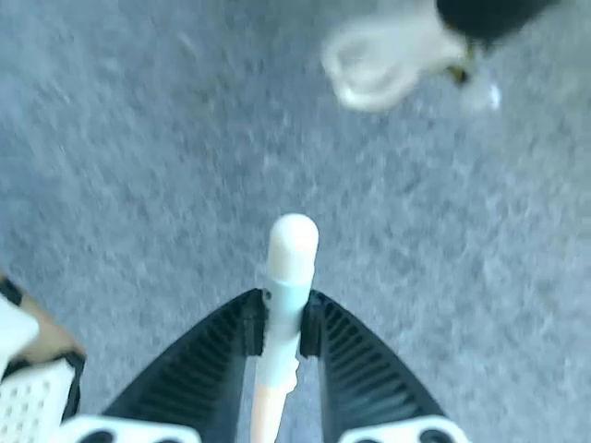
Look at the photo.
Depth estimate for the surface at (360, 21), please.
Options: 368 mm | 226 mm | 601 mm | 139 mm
226 mm
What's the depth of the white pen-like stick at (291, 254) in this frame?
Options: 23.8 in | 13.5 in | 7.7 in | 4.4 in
4.4 in
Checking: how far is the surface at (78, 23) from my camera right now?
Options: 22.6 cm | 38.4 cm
22.6 cm
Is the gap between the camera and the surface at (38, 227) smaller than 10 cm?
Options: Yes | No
No
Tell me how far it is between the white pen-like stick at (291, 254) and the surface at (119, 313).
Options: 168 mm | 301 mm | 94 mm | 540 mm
168 mm
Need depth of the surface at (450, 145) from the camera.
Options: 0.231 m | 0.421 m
0.231 m
